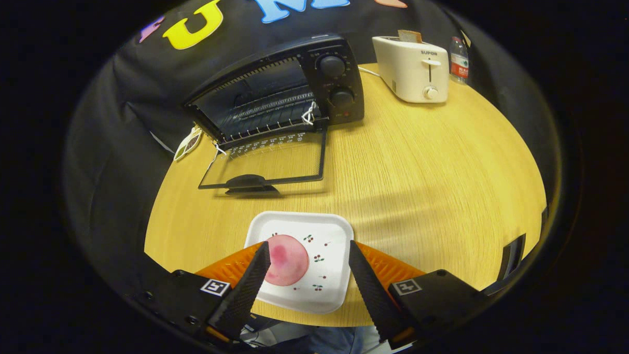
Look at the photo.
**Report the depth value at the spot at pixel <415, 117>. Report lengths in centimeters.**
Around 26.3 cm

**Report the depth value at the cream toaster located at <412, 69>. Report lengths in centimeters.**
Around 20.1 cm

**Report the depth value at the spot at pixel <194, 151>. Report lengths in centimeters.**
Around 44.8 cm

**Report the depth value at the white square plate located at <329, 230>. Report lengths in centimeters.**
Around 20.6 cm

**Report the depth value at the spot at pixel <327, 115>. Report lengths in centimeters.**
Around 27.4 cm

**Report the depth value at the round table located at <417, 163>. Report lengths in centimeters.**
Around 22.1 cm

